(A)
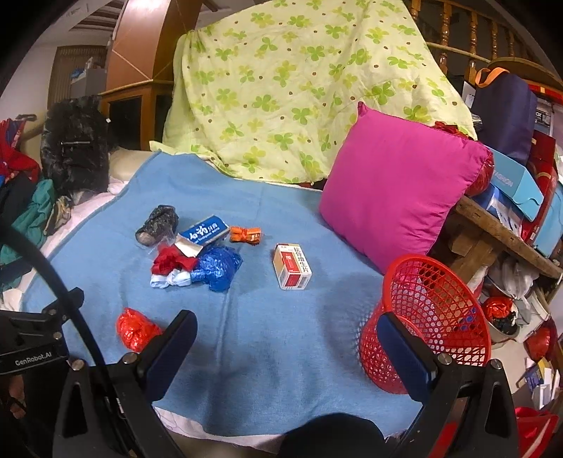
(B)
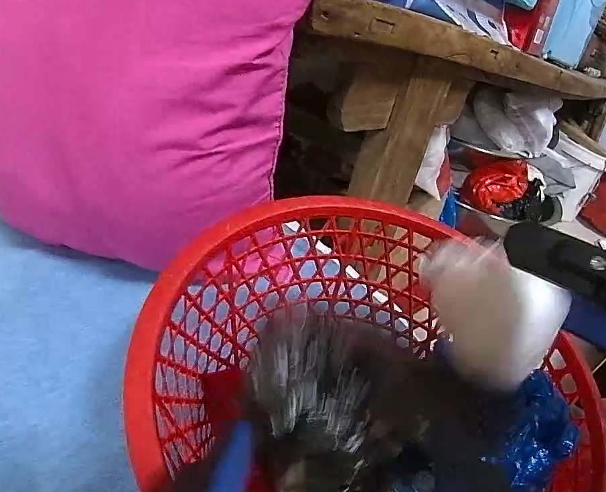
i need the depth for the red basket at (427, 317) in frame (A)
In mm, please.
That's 346 millimetres.
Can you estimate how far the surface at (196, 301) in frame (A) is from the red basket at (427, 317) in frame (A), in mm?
Looks like 444 millimetres.
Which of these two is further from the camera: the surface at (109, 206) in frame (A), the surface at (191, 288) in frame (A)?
The surface at (109, 206) in frame (A), it's more distant.
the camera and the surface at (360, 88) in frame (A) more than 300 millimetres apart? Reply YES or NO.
YES.
